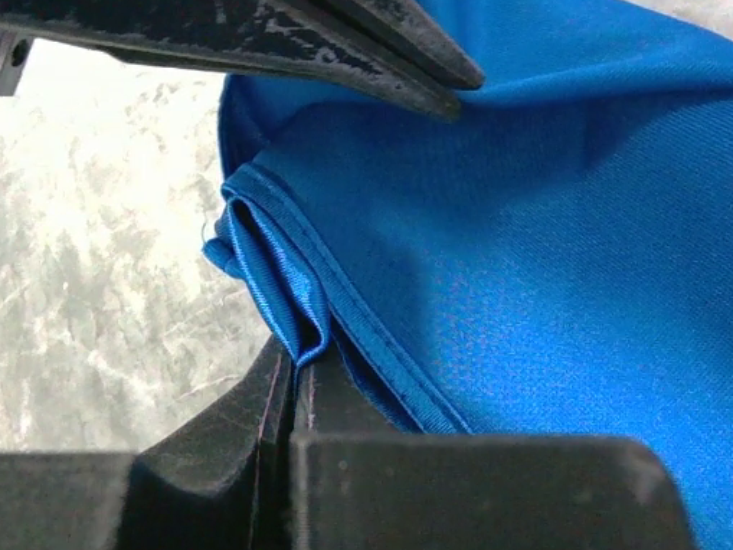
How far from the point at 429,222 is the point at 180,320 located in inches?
3.52

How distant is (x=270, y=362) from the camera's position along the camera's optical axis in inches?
4.71

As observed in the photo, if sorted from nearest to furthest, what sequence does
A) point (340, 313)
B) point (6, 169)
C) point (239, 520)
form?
point (239, 520)
point (340, 313)
point (6, 169)

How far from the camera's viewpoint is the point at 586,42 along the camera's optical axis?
0.132 meters

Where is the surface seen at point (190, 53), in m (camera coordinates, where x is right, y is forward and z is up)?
(-0.026, 0.089, 0.032)

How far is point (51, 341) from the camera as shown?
0.223 m

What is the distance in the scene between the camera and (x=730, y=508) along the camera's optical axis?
104 mm

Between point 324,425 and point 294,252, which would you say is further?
point 294,252

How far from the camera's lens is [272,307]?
0.131 metres

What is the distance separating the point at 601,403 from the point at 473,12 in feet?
0.292

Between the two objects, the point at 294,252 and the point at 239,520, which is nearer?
the point at 239,520

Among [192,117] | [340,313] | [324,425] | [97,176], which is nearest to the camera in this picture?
[324,425]

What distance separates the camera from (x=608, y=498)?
1.28 inches

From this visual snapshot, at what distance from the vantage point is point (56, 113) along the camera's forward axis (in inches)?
11.11

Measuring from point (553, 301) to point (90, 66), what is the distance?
247 millimetres

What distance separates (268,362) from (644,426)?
6.9 centimetres

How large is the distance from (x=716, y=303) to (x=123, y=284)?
0.176 metres

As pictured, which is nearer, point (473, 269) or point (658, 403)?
point (658, 403)

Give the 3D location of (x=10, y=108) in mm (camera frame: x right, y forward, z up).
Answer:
(-185, 312, 87)

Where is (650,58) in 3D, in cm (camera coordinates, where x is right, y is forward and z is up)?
(5.5, 12.4, 4.2)

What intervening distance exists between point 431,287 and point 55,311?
158 mm

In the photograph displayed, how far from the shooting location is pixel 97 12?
0.075 m

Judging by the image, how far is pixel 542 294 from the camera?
0.428 ft
